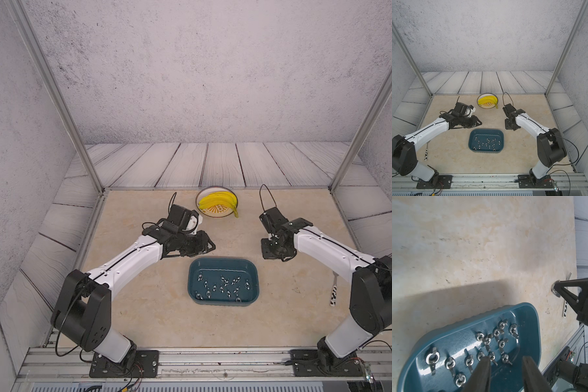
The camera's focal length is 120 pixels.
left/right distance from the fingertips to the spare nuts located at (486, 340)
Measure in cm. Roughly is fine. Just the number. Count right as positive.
-3
